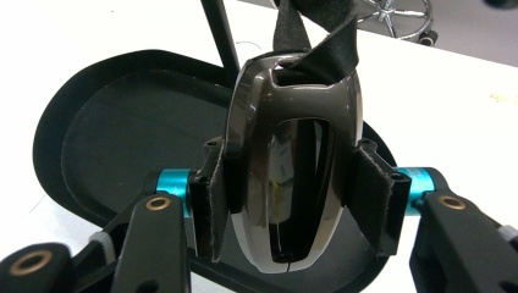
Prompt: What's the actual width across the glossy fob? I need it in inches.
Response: 1.7 inches

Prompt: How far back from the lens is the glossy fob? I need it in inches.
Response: 3.3 inches

